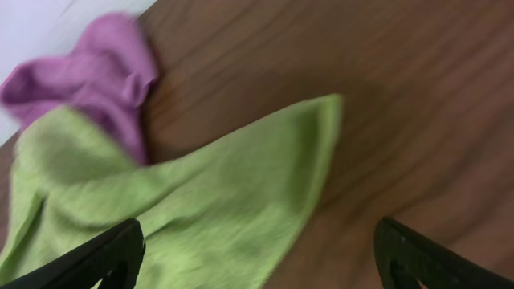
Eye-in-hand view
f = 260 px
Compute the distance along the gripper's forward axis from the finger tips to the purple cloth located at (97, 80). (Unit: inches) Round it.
about 6 inches

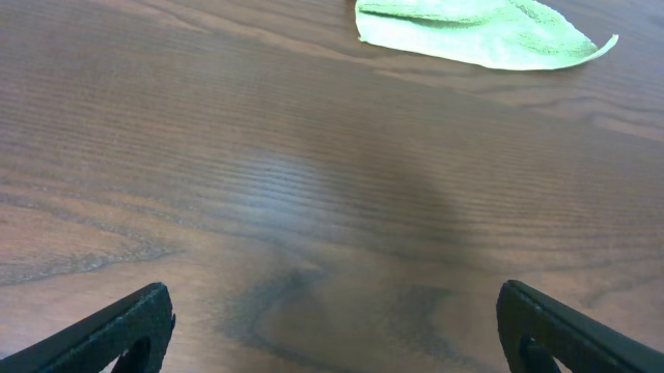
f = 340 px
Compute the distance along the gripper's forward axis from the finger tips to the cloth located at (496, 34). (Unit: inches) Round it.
about 12 inches

